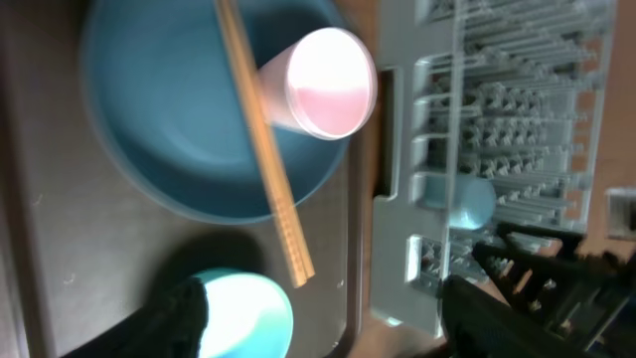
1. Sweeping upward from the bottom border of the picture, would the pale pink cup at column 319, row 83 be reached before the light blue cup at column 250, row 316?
no
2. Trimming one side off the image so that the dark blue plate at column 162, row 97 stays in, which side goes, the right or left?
right
